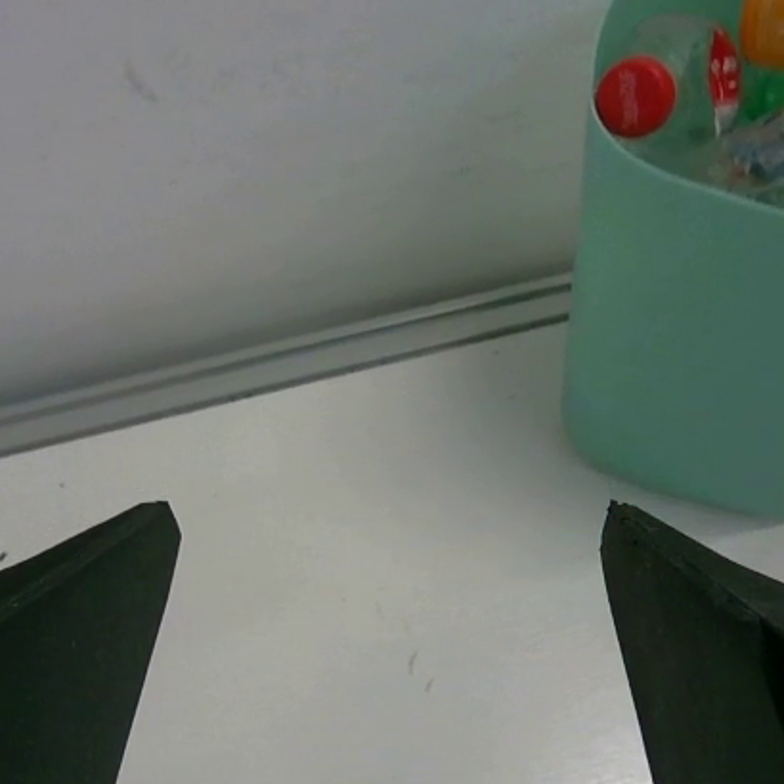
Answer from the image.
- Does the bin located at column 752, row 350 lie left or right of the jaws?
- Right, judging by the image.
